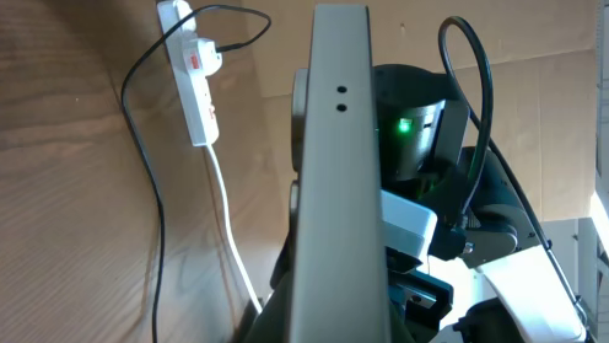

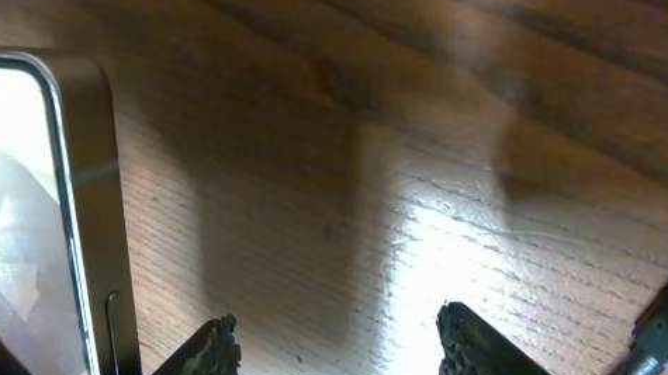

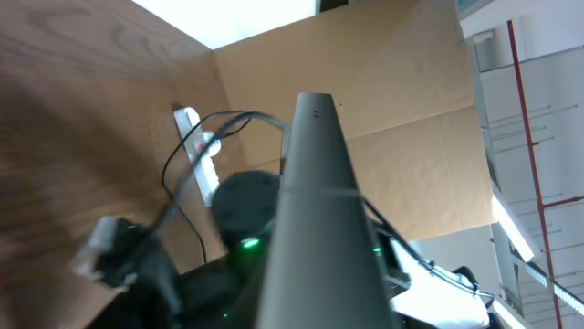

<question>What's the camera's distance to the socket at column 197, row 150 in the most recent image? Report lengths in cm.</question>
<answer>The depth at the socket at column 197, row 150 in the most recent image is 57.9 cm.</answer>
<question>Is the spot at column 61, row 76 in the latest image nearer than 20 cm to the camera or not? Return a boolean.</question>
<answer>false</answer>
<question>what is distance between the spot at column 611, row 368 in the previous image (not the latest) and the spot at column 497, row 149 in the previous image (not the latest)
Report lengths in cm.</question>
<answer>The vector from the spot at column 611, row 368 in the previous image (not the latest) to the spot at column 497, row 149 in the previous image (not the latest) has a length of 6.3 cm.</answer>
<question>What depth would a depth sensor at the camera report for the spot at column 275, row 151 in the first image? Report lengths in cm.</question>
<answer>Looking through the camera, the spot at column 275, row 151 in the first image is about 105.2 cm away.</answer>
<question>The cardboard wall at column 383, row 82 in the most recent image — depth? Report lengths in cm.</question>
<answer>The depth at the cardboard wall at column 383, row 82 in the most recent image is 93.8 cm.</answer>
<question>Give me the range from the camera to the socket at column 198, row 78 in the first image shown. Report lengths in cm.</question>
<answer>The estimated depth of the socket at column 198, row 78 in the first image shown from the camera is 58.0 cm.</answer>
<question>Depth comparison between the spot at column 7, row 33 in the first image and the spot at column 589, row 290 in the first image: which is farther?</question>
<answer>Out of the spot at column 7, row 33 in the first image and the spot at column 589, row 290 in the first image, the one further from the camera is the spot at column 589, row 290 in the first image.</answer>
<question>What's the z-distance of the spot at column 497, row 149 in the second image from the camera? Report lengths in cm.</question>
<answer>The depth at the spot at column 497, row 149 in the second image is 11.1 cm.</answer>
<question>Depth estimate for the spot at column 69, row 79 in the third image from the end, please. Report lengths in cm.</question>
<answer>The distance between the lens and the spot at column 69, row 79 in the third image from the end is 36.7 cm.</answer>
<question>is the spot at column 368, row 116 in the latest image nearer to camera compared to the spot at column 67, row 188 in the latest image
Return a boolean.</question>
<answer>false</answer>
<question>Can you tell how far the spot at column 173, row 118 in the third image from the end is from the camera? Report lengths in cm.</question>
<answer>In camera coordinates, the spot at column 173, row 118 in the third image from the end has a depth of 55.2 cm.</answer>
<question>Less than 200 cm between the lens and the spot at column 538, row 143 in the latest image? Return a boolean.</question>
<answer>false</answer>
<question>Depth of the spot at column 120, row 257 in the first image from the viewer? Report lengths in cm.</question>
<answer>Measured from the camera, the spot at column 120, row 257 in the first image is 41.4 cm away.</answer>
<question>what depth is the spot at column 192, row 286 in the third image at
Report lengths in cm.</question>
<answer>The z-distance from the camera to the spot at column 192, row 286 in the third image is 23.3 cm.</answer>
